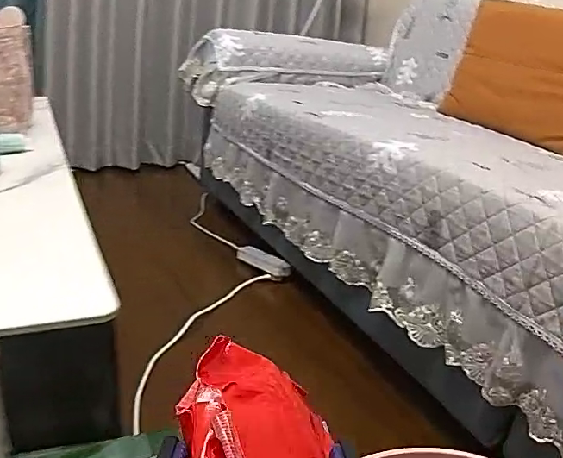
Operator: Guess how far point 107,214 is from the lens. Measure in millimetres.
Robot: Roughly 1662 millimetres.
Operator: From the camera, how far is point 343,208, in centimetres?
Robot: I'd estimate 101.1 centimetres.
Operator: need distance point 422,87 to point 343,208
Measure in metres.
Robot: Straight line: 0.906 metres.
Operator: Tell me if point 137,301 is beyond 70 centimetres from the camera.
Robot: Yes.
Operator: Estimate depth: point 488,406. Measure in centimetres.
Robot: It's 70.3 centimetres away.
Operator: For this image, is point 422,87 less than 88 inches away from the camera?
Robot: Yes.
